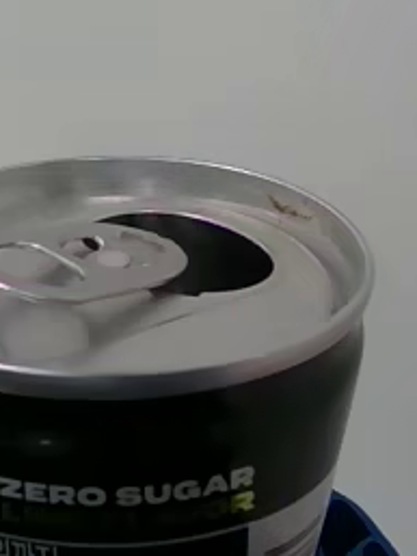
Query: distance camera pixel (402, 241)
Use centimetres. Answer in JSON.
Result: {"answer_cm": 25.0}
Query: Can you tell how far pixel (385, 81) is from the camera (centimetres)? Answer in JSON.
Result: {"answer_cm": 23.8}
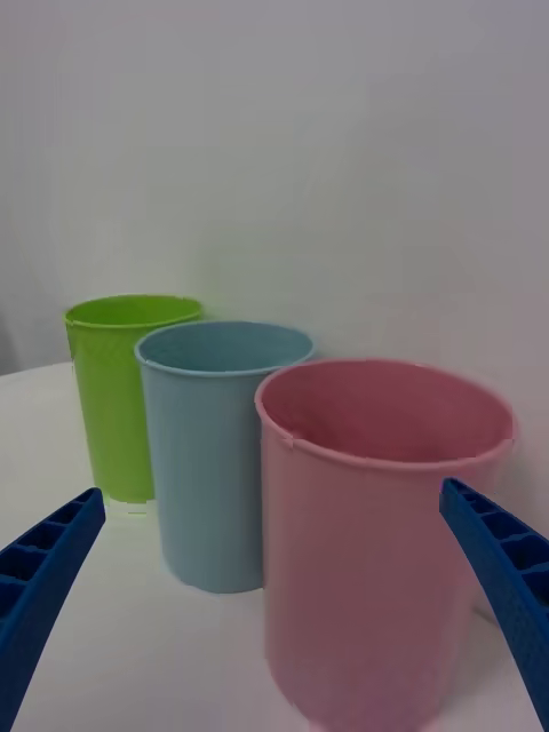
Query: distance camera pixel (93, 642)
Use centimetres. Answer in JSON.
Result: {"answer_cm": 36.6}
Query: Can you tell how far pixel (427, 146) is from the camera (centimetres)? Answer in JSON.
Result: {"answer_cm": 34.2}
